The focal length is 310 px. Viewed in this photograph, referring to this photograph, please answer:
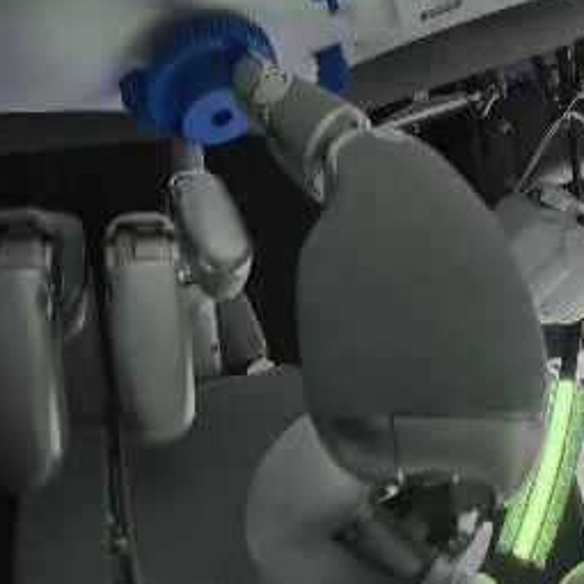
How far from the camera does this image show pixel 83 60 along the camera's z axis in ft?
0.294

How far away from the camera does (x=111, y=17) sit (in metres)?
0.073

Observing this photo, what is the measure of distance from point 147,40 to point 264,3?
0.051m

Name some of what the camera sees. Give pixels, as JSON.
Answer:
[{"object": "gear", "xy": [209, 76]}]

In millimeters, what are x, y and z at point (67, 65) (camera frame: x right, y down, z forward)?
(-91, -67, 87)

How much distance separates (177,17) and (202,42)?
0.013 m

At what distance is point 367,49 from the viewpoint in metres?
0.190

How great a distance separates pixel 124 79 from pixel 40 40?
0.055 m

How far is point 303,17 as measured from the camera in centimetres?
12.1

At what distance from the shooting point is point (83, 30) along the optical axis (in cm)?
7.3

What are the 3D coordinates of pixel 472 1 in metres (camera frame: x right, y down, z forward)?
(0.111, -0.128, 0.126)

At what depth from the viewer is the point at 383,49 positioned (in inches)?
7.74

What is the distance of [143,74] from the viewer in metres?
0.117

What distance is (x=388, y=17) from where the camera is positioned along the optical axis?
143 millimetres
